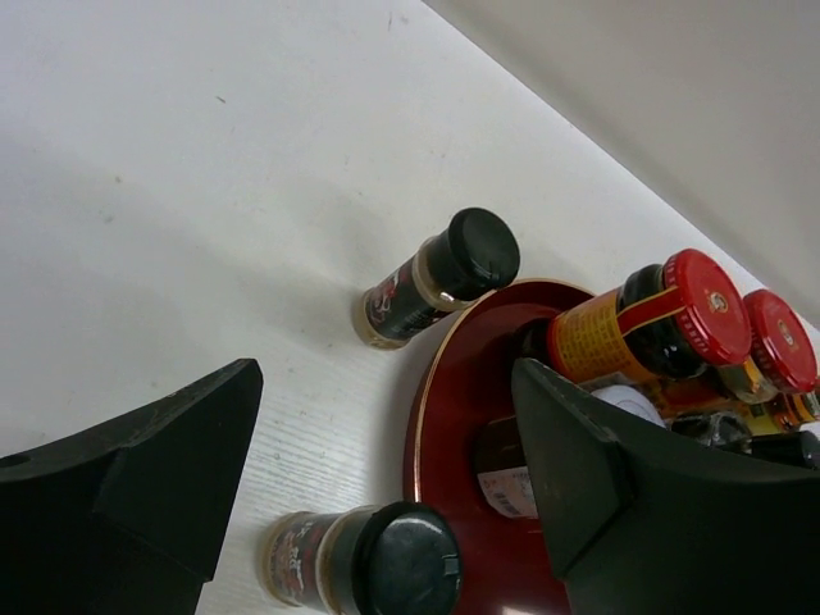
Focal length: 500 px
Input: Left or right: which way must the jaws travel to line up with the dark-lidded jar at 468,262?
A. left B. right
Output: B. right
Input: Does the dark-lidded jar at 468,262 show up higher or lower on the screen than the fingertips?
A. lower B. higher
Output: B. higher
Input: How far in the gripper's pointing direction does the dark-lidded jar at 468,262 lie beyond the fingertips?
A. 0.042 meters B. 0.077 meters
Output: B. 0.077 meters
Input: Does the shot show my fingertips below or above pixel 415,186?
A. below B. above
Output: A. below
